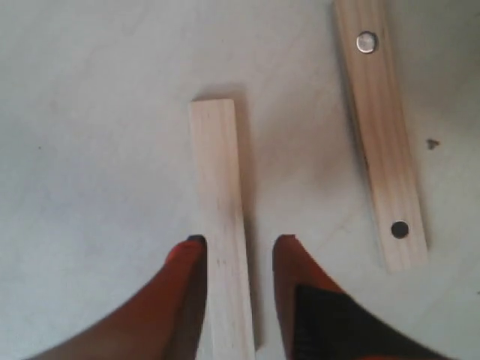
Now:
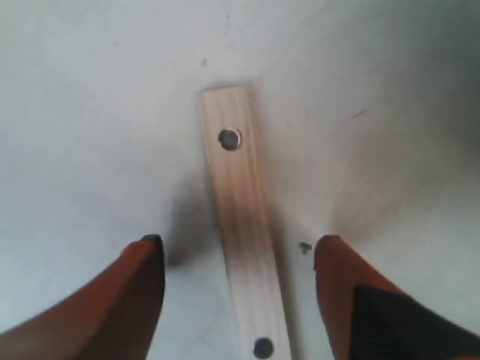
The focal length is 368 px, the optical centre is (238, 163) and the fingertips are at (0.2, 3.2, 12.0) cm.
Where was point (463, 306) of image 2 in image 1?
out of view
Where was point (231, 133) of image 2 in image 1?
[368, 36]
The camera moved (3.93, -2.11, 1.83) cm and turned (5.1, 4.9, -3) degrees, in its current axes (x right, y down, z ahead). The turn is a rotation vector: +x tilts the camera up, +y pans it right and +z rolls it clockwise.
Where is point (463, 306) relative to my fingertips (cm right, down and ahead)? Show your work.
In image 1: out of view, so can't triangulate
Depth ≈ 14.2 cm
Right of the camera = (x − centre x) × depth / focal length = (463 − 238) × 14.2 / 368 = 8.7 cm
Down from the camera = (y − centre y) × depth / focal length = (306 − 163) × 14.2 / 368 = 5.5 cm
Offset = (right, down, depth) − fingertips = (8.7, 5.5, 14.2) − (0.2, 3.2, 12.0) = (8.5, 2.3, 2.2) cm
Would the fingertips close on that exact spot? no
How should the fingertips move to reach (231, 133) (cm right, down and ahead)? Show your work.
In image 1: (368, 36)
Lens distortion: small
With the camera's turn undone = (368, 36) rotated by (-5.1, -4.9, 3) degrees = (336, 80)
Parallax in x = 336 − 231 = 105 px
Pixels from centre = 336 − 238 = 98 px
Depth = (focal length × move right − pixels from centre × move ahead) / parallax = (368 × 3.93 − 98 × 1.83) / 105 = (1446.24 − 179.34) / 105 = 1266.9 / 105 = 12.1 cm
Right of the camera = (x − centre x) × depth / focal length = (231 − 238) × 12.1 / 368 = -0.2 cm
Down from the camera = (y − centre y) × depth / focal length = (133 − 163) × 12.1 / 368 = -1.0 cm
Offset = (right, down, depth) − fingertips = (-0.2, -1.0, 12.1) − (0.2, 3.2, 12.0) = (-0.4, -4.2, 0.1) cm
Would the fingertips close on that exact spot? no
